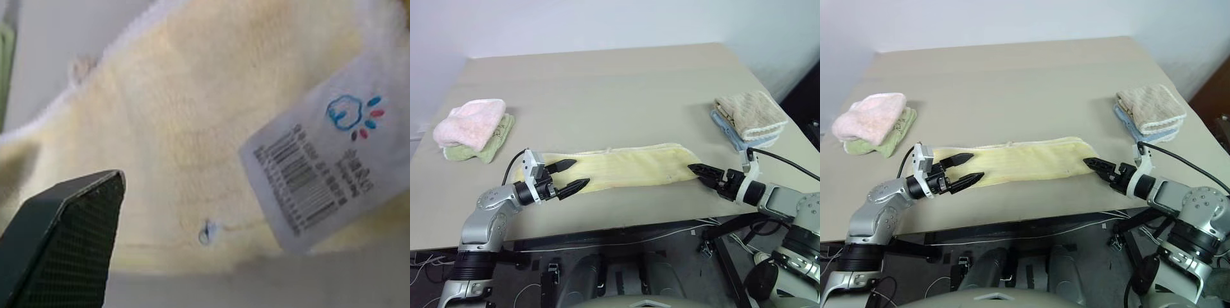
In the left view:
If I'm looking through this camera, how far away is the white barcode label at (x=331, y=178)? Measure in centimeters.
9.6 centimeters

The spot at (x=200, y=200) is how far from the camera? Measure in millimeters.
141 millimeters

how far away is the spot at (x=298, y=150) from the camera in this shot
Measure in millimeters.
101 millimeters

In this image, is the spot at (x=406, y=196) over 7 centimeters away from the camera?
Yes

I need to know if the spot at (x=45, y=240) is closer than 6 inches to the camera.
Yes

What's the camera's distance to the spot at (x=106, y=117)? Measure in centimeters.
20.7 centimeters

